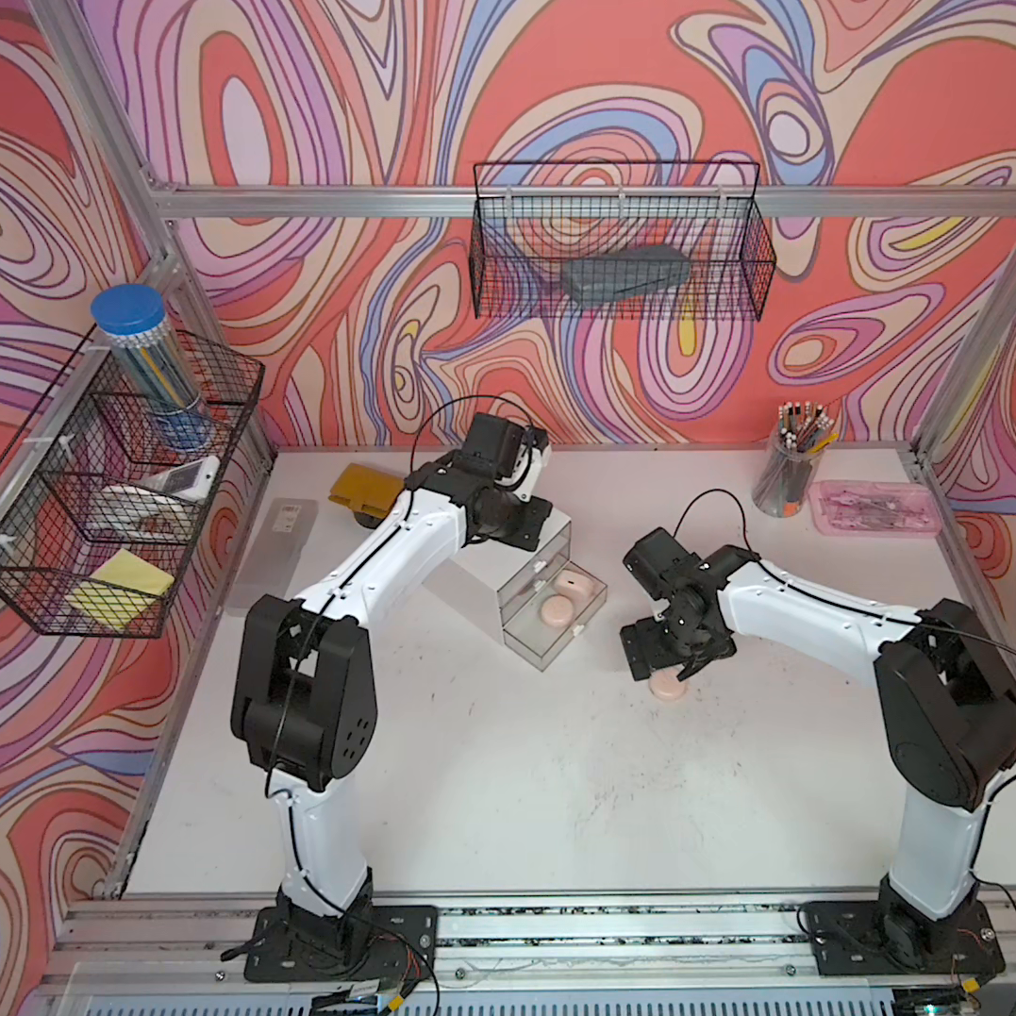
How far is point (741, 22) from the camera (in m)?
0.79
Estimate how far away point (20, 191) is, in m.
0.71
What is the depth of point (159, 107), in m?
0.83
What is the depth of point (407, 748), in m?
0.90
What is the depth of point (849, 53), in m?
0.81
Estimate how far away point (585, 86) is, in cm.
84.7
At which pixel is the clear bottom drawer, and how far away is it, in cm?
(542, 610), 99.7 cm
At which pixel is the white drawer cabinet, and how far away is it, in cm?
(487, 574), 88.2 cm
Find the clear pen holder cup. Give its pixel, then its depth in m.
(791, 460), 1.055 m
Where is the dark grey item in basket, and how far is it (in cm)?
(622, 271), 90.0 cm
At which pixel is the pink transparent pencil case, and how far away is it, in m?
(839, 508), 1.139 m
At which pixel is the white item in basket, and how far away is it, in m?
(191, 480), 0.744 m
